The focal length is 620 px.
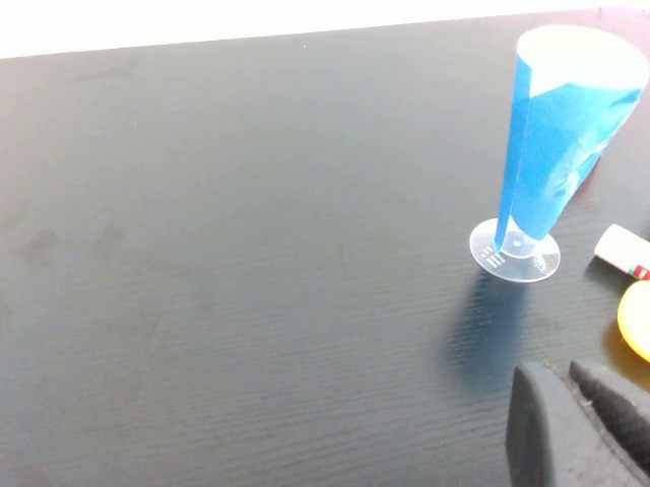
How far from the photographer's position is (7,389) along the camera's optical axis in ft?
0.96

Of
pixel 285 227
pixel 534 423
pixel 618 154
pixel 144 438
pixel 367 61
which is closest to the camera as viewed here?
pixel 534 423

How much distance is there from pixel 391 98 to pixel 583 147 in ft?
0.82

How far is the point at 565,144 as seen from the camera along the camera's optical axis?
0.907 ft

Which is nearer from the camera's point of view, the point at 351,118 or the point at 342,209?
the point at 342,209

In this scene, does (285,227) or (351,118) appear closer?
(285,227)

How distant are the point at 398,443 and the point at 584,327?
0.405 feet

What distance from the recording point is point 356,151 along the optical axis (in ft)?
1.47

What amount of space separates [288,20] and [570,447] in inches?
23.38

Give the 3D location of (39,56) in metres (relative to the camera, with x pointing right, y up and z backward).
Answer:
(-0.250, 0.169, -0.542)

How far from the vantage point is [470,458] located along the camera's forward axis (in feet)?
0.89

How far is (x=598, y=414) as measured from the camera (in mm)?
92

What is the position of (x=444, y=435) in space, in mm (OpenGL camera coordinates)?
(53, -84, -278)

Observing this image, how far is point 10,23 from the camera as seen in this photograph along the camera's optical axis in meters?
0.56

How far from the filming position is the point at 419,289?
34.4cm

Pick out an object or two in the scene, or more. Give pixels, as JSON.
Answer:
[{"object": "tall blue glass", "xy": [554, 152]}]

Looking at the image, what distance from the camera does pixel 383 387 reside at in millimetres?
297

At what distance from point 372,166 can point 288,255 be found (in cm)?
10.7
